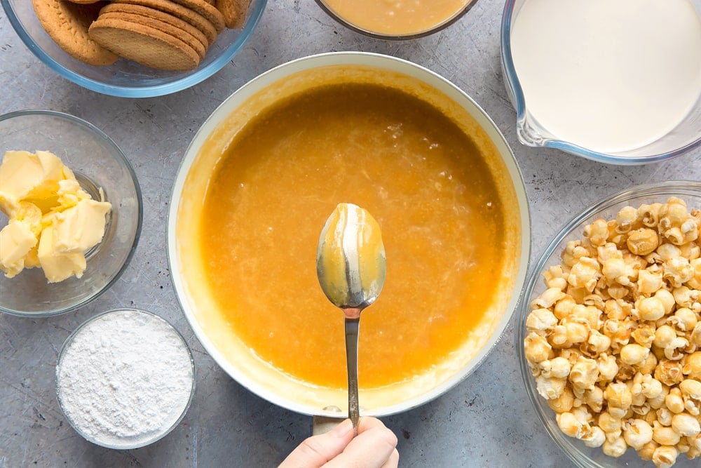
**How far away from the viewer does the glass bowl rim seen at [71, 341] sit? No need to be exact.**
The distance between the lens and the glass bowl rim seen at [71, 341] is 0.59 m.

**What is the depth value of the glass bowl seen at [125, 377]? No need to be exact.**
The glass bowl seen at [125, 377] sits 0.58 m from the camera.

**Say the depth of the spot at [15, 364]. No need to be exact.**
The range from the camera to the spot at [15, 364] is 0.61 m.

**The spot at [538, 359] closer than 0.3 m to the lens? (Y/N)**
N

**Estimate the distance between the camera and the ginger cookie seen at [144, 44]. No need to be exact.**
The estimated depth of the ginger cookie seen at [144, 44] from the camera is 0.55 m.

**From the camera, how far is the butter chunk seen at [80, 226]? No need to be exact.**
The estimated depth of the butter chunk seen at [80, 226] from the camera is 0.55 m.

